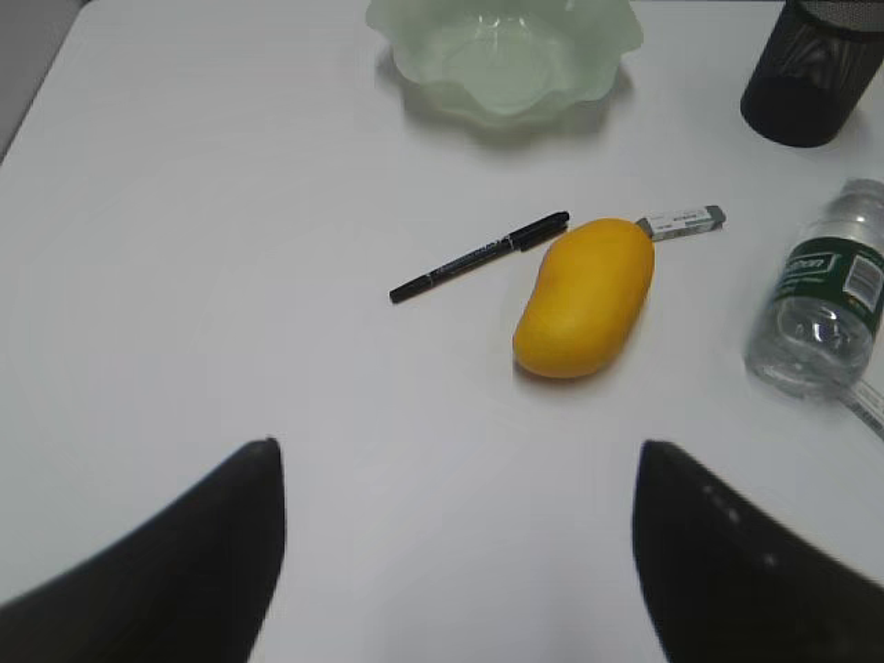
Does the mango at x=597, y=270 lie within pixel columns 0 to width / 2? No
If this photo were rotated 90 degrees clockwise, would the mango at x=597, y=270 end up nearer the bottom or top? Bottom
